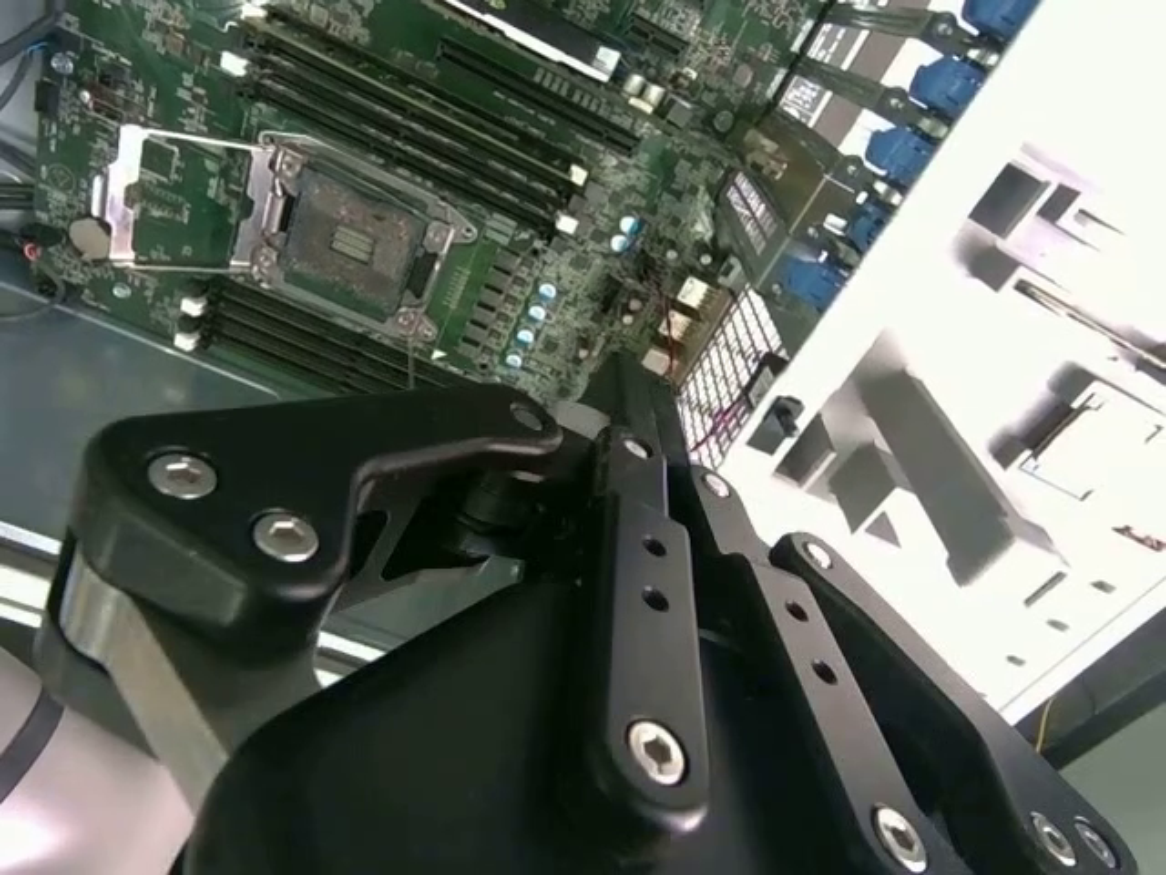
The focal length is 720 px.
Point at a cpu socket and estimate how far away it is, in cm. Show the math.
Location: (363, 226)
Endpoints: (250, 196), (438, 274)
Size in pixels = √((438 - 250)² + (274 - 196)²) = 204 px
True size ≈ 8.9 cm
Distance = focal length · true size / size in pixels = 720 · 8.9 / 204 = 31.4 cm
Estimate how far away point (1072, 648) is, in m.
0.492
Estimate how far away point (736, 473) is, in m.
0.221
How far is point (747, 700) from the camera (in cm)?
8.6
